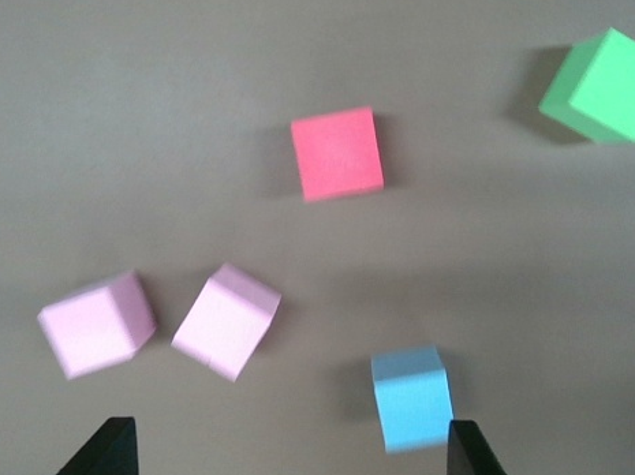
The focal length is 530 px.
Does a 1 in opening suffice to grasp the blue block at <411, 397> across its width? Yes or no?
no

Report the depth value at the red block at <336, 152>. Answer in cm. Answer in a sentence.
Seen from the camera, the red block at <336, 152> lies at a depth of 40.1 cm.

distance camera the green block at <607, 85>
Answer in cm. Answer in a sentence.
Along the camera's viewing axis, the green block at <607, 85> is 38.5 cm out.

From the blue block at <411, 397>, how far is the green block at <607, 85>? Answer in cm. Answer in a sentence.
Taking depth into account, the blue block at <411, 397> and the green block at <607, 85> are 28.3 cm apart.

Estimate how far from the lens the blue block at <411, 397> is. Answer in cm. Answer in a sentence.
The blue block at <411, 397> lies at roughly 43.8 cm from the camera.

